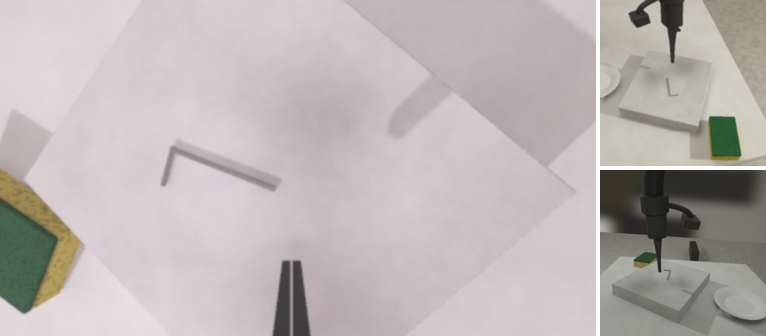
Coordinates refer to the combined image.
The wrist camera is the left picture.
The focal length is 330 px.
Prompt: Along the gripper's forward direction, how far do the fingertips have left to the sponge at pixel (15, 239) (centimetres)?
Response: 9.0 cm from the fingertips.

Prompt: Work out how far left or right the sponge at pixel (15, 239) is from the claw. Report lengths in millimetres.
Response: 213 mm left or so.

